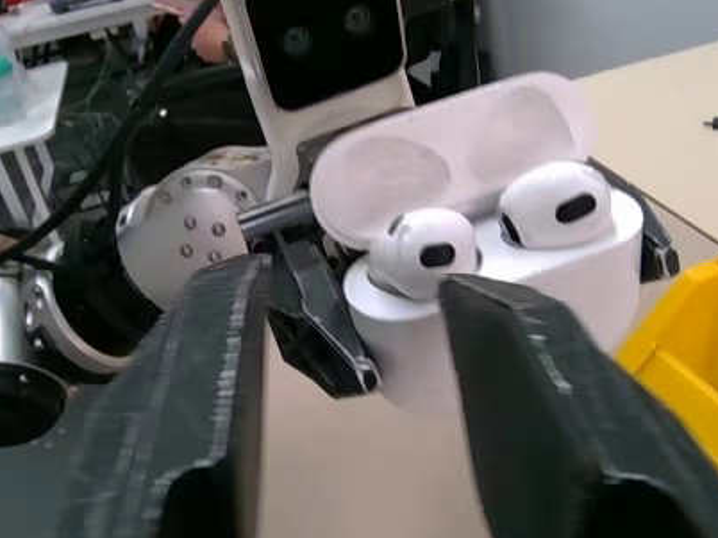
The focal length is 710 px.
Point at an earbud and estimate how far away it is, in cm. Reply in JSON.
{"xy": [429, 242], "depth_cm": 14.8}
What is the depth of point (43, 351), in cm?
31.4
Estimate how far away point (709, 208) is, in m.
0.504
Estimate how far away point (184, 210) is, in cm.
26.8
